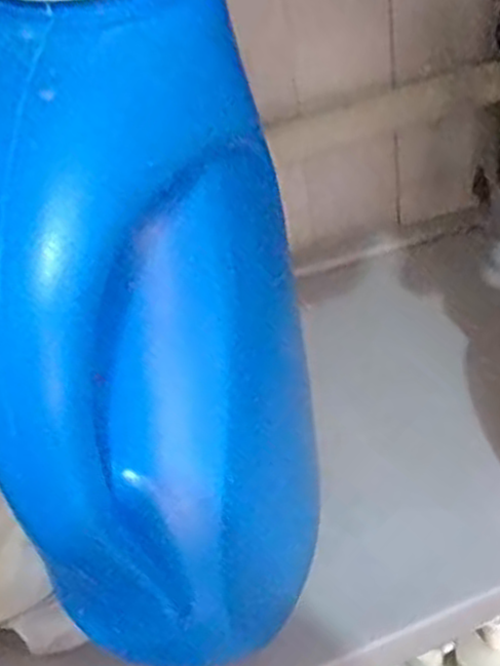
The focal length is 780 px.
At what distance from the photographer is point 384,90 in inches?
22.30

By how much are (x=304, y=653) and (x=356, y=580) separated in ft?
0.149

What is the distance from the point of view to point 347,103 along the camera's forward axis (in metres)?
0.560

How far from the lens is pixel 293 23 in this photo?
0.553 meters

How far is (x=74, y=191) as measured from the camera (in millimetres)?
212

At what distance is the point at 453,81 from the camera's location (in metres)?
0.577

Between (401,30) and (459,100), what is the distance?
60 millimetres

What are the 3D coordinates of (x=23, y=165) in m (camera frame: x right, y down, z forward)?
(-0.053, -0.037, 0.209)

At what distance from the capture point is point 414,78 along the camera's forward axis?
0.571 m

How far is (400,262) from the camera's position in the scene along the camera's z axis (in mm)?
561

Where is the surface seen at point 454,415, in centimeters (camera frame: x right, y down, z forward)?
(11.9, 4.8, 44.1)

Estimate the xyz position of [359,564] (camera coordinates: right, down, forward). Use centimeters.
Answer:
(5.3, 11.2, 35.9)

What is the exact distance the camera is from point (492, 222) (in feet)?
1.887

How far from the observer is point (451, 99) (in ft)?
1.918
